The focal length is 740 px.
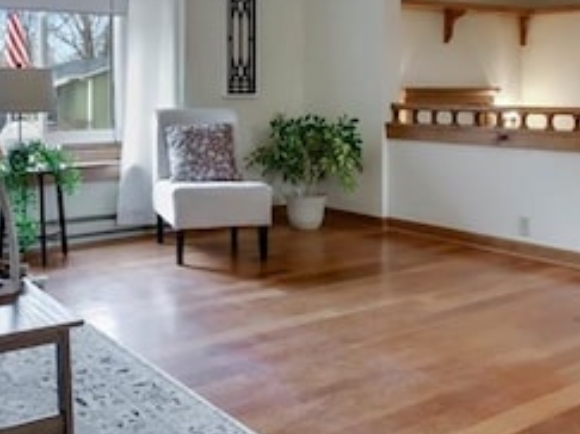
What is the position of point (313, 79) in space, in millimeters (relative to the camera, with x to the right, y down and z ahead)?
(181, -1131, 6032)

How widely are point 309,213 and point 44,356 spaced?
9.88 feet

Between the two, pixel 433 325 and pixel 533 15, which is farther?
pixel 533 15

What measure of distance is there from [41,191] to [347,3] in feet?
9.20

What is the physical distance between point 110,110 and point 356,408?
3176 mm

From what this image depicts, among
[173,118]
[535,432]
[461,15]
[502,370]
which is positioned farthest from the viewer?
[461,15]

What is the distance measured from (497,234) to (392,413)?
2762 millimetres

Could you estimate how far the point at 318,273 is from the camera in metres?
4.38

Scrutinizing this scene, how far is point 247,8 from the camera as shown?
5.61m

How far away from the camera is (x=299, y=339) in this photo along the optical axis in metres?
3.28

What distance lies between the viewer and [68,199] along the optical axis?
4.84 meters

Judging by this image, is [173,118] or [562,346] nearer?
[562,346]

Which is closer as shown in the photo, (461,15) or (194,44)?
(194,44)

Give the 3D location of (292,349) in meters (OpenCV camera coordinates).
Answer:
(-0.01, 0.53, 3.16)

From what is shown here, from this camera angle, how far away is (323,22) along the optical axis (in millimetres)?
5865

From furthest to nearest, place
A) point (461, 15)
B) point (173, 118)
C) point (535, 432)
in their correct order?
point (461, 15)
point (173, 118)
point (535, 432)

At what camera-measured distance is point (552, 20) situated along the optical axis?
23.6 feet

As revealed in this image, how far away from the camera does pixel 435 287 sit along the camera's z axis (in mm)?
4182

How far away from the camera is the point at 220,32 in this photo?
5.47 metres

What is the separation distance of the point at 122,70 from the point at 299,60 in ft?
5.41

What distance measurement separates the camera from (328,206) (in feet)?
20.1

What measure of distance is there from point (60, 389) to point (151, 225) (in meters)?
3.29

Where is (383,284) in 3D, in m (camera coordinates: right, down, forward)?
(0.47, 0.34, 4.18)
